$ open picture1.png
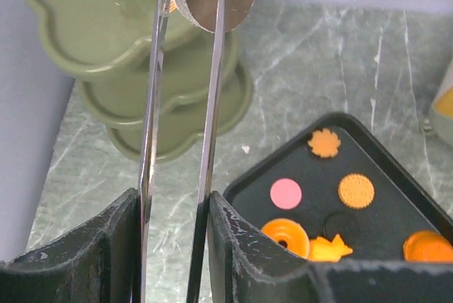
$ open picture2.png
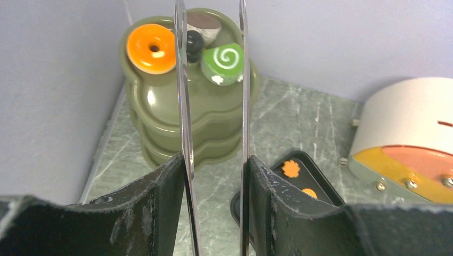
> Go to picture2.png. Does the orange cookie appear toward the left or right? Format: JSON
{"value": "left"}
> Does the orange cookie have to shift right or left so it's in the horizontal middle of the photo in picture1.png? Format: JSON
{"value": "left"}
